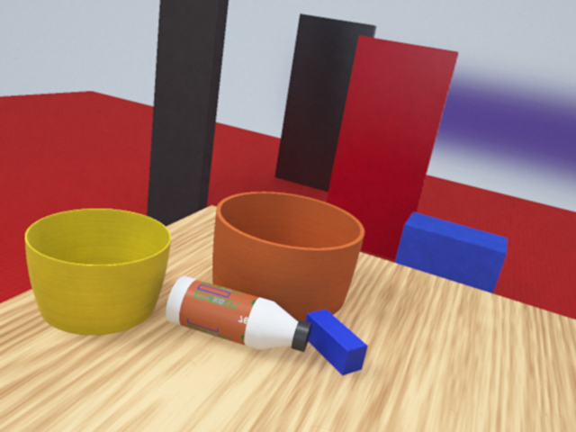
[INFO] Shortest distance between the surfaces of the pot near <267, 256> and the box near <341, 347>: 2 cm
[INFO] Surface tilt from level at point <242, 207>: 89 degrees
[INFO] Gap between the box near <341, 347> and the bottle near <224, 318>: 1 cm
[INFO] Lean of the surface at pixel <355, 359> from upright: 0 degrees
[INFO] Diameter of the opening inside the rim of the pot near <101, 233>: 14 cm
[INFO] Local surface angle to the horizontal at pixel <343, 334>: 0 degrees
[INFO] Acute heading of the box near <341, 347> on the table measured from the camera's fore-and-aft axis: 36 degrees
